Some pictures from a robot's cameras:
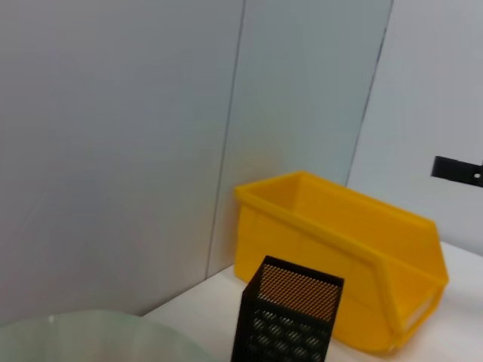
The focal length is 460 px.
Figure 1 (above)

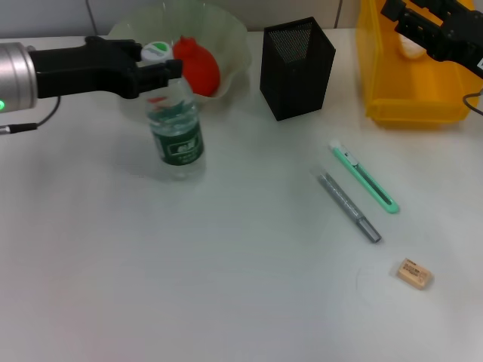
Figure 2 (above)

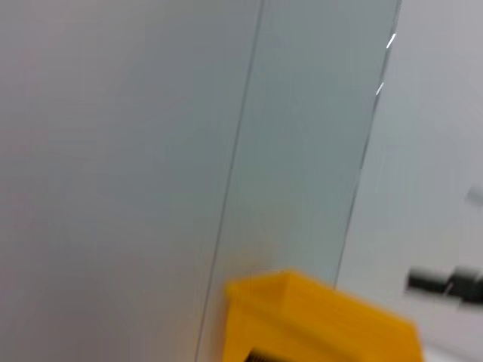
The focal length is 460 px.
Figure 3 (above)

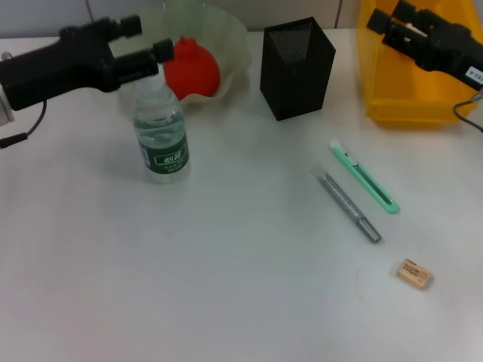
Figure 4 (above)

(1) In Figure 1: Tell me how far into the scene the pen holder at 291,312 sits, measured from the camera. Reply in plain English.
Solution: The pen holder at 291,312 has a depth from the camera of 0.341 metres.
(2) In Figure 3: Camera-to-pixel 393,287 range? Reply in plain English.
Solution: Pixel 393,287 has a depth from the camera of 0.811 metres.
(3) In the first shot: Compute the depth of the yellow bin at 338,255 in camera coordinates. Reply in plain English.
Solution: The image puts the yellow bin at 338,255 at a depth of 0.458 metres.
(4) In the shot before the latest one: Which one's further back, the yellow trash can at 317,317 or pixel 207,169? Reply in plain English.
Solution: Of the yellow trash can at 317,317 and pixel 207,169, the one with the larger depth is the yellow trash can at 317,317.
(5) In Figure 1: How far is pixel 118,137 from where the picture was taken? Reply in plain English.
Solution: Pixel 118,137 sits 0.373 metres from the camera.
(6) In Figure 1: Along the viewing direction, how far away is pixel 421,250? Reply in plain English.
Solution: In camera coordinates, pixel 421,250 has a depth of 0.528 metres.
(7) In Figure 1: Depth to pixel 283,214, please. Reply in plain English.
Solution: Relative to the camera, pixel 283,214 sits at a depth of 0.491 metres.
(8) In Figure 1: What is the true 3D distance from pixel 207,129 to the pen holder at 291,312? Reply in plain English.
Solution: The real-world distance between pixel 207,129 and the pen holder at 291,312 is approximately 0.204 metres.
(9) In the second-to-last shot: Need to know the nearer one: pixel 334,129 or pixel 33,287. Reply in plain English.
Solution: Comparing pixel 334,129 and pixel 33,287, the smaller distance from the camera belongs to pixel 33,287.
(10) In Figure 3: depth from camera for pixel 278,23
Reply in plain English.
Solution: The image puts pixel 278,23 at a depth of 0.558 metres.
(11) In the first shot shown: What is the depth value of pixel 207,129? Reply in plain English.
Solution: From where the picture was taken, pixel 207,129 is about 0.462 metres away.
